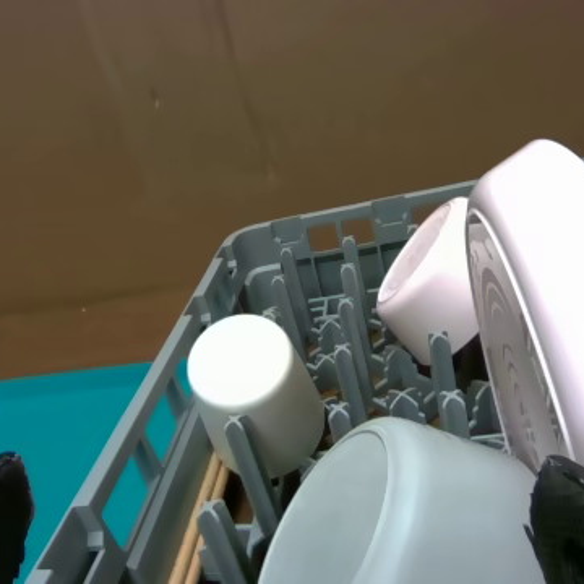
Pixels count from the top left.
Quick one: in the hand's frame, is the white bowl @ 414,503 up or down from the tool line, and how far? down by 5.2 cm
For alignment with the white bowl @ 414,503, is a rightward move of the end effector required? yep
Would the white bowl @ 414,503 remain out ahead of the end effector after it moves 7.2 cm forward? nope
